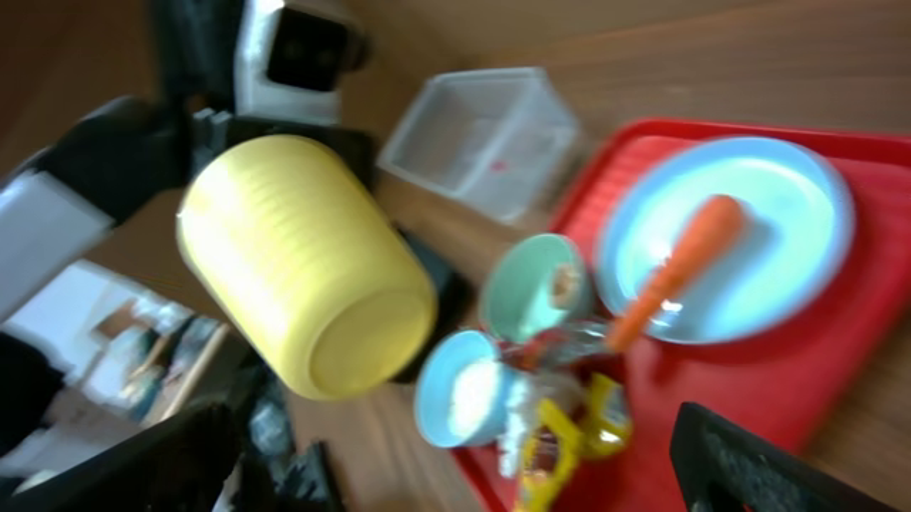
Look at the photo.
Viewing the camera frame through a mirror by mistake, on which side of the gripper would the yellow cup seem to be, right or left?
right
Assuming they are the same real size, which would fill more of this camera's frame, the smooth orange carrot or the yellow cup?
the yellow cup
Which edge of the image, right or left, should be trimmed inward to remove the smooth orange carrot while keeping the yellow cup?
right
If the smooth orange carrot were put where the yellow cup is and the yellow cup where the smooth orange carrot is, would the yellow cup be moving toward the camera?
no
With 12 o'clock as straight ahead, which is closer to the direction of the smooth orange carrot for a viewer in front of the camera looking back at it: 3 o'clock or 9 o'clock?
9 o'clock
